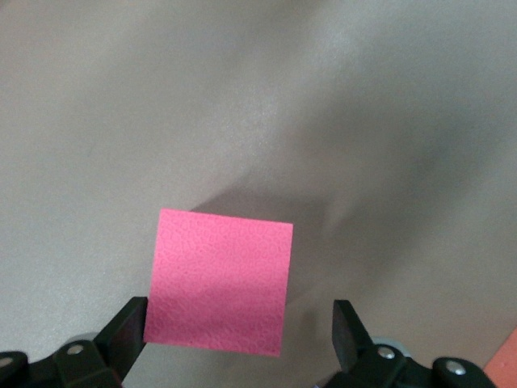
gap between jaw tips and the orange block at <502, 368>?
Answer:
0.165 meters
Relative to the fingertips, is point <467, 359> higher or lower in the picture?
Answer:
lower
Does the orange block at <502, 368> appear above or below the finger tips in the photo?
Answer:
below
